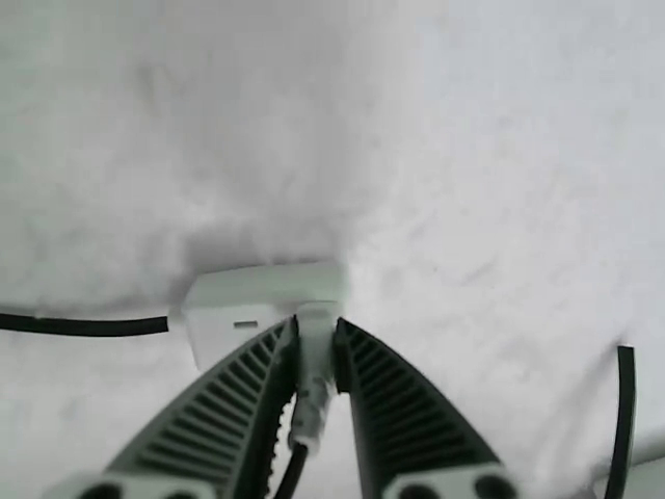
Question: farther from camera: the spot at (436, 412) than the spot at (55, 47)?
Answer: no

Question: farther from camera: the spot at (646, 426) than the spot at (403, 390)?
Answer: yes

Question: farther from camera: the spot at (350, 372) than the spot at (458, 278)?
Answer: no

